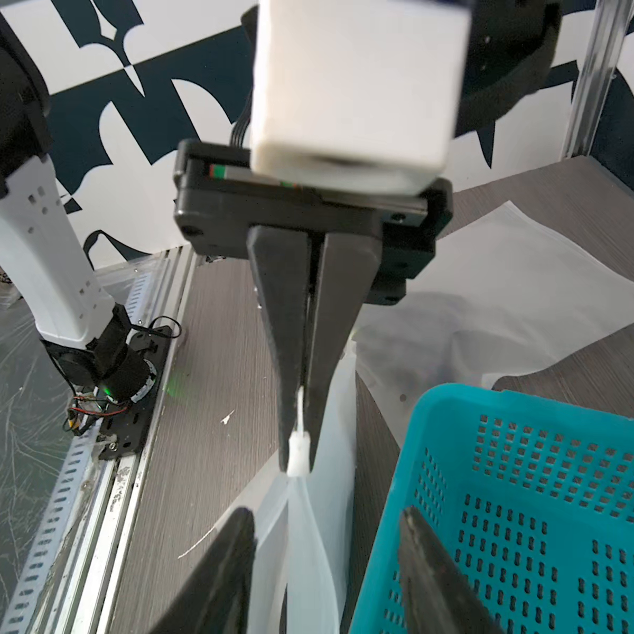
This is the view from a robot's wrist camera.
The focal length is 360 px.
Relative to the gripper's current aim, how far over and up or down is the teal basket at (604, 522)? In inches, please.

It needs 8.7 inches to the right and 7.2 inches down.

how far do the fingers have to go forward to get to the teal basket at (604, 522)
In inches, please.

I'd say 5.2 inches.

